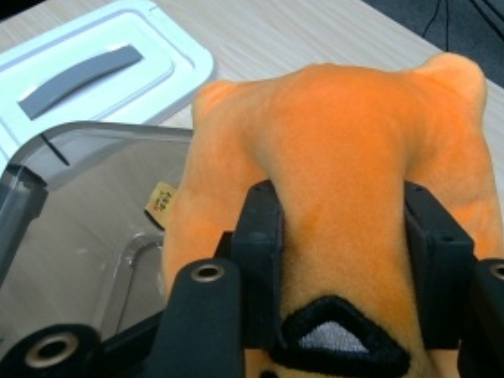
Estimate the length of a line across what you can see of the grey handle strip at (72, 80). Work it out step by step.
Real size ≈ 12.3 cm
Endpoints: (23, 108), (134, 47)
Apparent size = √((134 − 23)² + (108 − 47)²) = 127 px
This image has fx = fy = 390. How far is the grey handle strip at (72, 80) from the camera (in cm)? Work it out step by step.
Depth = focal length × real size / apparent size = 390 × 12.3 / 127 = 37.8 cm
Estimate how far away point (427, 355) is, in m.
0.078
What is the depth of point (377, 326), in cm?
7.4
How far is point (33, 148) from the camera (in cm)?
22.1
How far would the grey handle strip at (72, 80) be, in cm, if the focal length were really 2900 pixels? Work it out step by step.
Depth = focal length × real size / apparent size = 2900 × 12.3 / 127 = 280.9 cm
